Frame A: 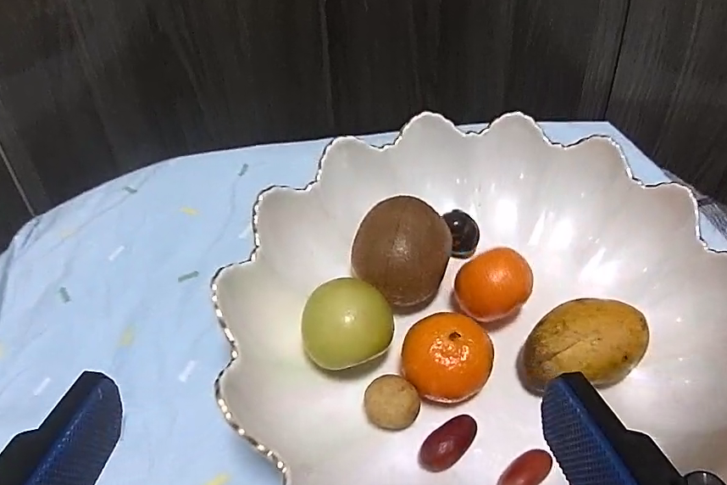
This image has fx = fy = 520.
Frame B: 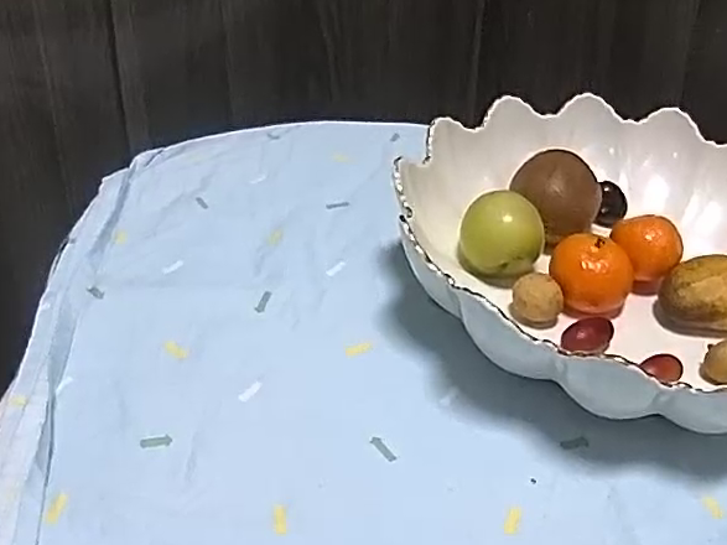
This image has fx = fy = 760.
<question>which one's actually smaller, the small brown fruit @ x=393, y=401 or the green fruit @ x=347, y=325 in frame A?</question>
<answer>the small brown fruit</answer>
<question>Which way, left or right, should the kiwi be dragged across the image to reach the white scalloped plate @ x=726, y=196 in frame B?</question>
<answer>right</answer>
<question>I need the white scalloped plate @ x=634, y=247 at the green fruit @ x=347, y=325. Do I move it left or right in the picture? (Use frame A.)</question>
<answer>left</answer>
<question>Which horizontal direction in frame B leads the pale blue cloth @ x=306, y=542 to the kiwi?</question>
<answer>right</answer>
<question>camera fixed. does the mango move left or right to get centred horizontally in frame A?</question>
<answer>left</answer>
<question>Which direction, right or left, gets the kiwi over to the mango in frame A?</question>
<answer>right</answer>
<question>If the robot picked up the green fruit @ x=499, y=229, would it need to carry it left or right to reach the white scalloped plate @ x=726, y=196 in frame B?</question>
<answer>right</answer>
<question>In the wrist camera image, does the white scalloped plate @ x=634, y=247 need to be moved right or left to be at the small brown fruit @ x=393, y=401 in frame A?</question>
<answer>left</answer>
